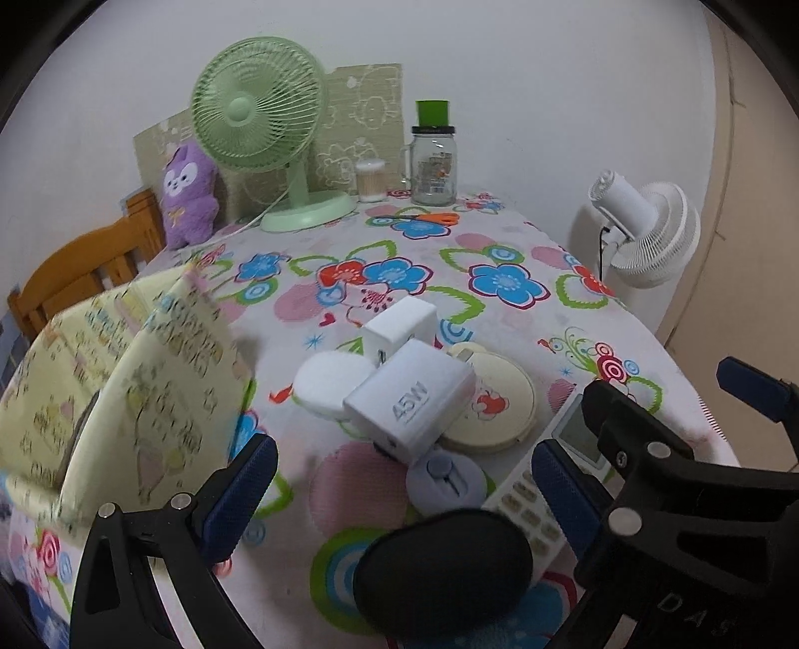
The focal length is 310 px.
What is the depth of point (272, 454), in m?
0.102
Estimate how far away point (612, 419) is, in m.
0.077
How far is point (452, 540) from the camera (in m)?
0.104
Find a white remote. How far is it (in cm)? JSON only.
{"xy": [519, 505], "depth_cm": 11.7}
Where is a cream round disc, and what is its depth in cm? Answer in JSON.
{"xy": [491, 405], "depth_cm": 17.3}
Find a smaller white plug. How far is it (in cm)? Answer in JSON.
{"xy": [399, 329], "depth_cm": 18.1}
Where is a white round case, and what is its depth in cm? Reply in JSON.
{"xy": [330, 382], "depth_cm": 18.3}
